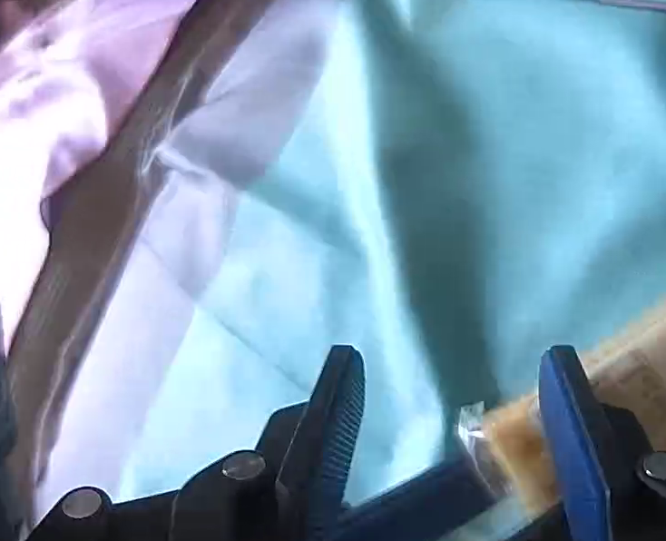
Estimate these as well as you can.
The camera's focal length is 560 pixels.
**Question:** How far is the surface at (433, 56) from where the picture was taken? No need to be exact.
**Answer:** About 8 in.

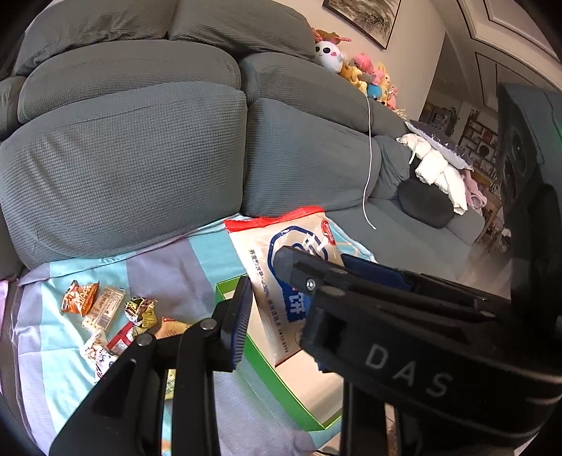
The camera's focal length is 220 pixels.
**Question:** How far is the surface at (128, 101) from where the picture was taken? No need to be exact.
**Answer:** About 12 in.

